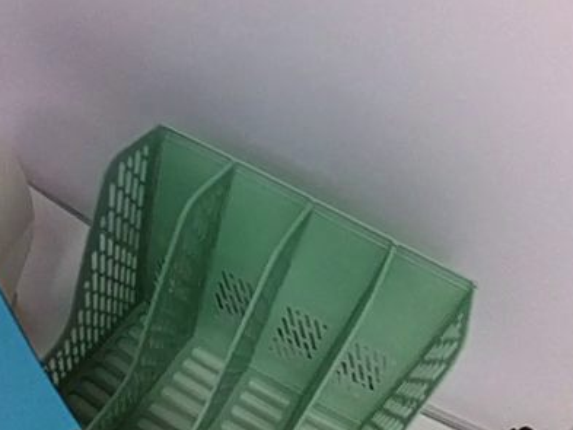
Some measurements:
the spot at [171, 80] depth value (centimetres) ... 55.2
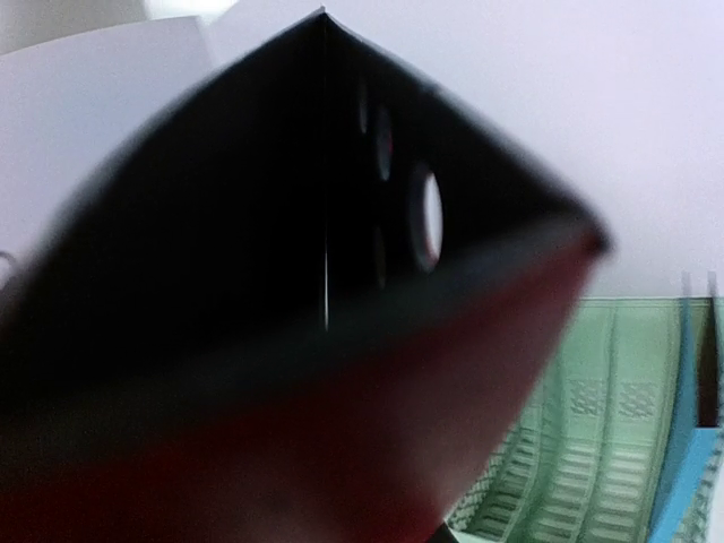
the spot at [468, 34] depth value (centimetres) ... 45.4
